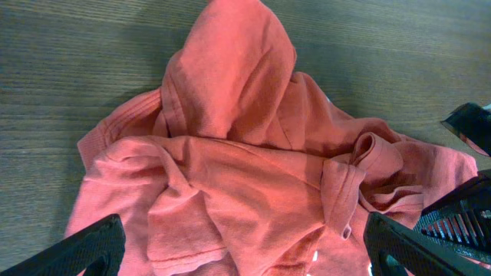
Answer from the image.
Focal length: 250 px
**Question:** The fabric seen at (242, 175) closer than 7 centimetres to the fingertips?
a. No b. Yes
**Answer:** a. No

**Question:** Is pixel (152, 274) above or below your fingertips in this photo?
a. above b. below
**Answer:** b. below

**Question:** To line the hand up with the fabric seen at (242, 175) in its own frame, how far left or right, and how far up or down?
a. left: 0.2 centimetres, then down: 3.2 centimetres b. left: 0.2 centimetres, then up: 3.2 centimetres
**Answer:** a. left: 0.2 centimetres, then down: 3.2 centimetres

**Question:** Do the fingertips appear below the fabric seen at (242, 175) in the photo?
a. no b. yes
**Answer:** b. yes

